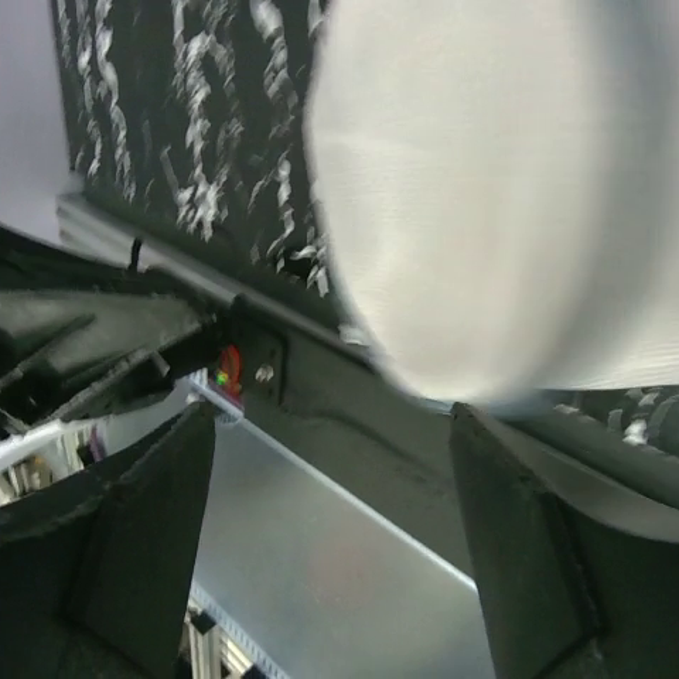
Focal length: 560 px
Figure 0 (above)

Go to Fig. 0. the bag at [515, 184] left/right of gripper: right
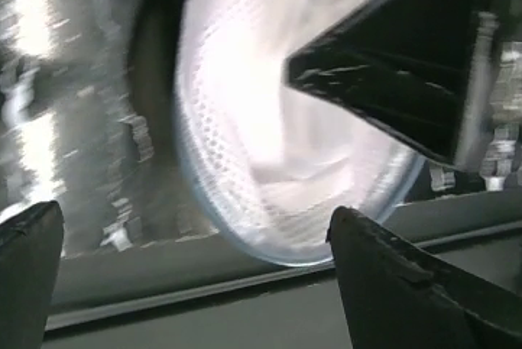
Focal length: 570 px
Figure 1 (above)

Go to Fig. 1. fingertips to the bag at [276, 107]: 13.7 cm
